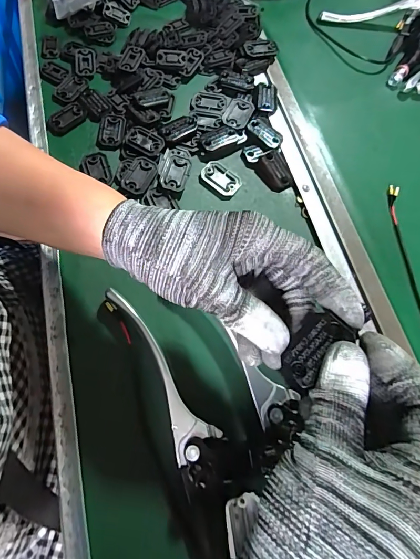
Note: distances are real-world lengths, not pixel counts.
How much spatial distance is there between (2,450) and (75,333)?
10.3 centimetres

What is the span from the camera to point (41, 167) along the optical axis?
245mm

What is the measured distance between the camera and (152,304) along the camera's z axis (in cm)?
34.6

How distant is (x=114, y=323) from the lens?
13.06 inches

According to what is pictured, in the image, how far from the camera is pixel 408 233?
398 millimetres

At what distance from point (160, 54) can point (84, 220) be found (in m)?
0.280

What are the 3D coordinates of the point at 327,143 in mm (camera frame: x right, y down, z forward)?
(130, -159, 414)

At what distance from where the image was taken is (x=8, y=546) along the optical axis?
32.5 centimetres

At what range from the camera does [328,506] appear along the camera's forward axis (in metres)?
0.177

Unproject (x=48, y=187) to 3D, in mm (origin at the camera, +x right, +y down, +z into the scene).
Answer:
(-112, -64, 235)

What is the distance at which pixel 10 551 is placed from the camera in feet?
1.088

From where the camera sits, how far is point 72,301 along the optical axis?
331 mm

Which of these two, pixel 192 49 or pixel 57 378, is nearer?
pixel 57 378

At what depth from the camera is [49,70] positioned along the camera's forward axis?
15.04 inches

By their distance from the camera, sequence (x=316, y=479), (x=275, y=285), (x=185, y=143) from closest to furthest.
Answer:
(x=316, y=479) → (x=275, y=285) → (x=185, y=143)

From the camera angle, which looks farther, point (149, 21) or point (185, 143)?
point (149, 21)

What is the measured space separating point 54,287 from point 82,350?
0.061 metres

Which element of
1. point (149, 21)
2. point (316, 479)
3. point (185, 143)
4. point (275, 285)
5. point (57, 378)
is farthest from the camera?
point (149, 21)

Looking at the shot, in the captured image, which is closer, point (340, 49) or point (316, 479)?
point (316, 479)

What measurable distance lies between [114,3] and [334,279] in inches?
17.20

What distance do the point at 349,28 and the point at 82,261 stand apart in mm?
462

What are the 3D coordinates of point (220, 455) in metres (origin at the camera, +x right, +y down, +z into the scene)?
(0.004, 0.121, 0.303)

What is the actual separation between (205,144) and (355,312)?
0.780 ft
